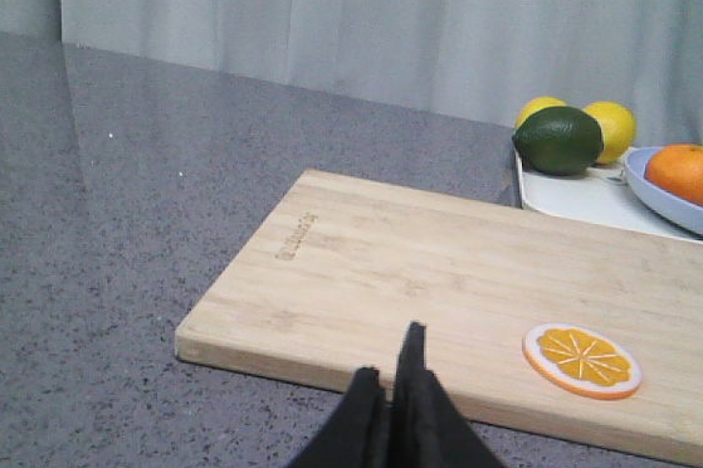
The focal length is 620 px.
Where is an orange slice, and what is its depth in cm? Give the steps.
Location: (577, 357)
Opposite edges: (527, 333), (637, 388)
Apparent size = sqrt((637 - 527)^2 + (388 - 333)^2) = 123 px
True size ≈ 5.8 cm
Distance = focal length * true size / apparent size = 620 * 5.8 / 123 = 29.2 cm
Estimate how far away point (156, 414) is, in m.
0.259
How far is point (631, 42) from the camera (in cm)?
71.6
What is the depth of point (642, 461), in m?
0.280
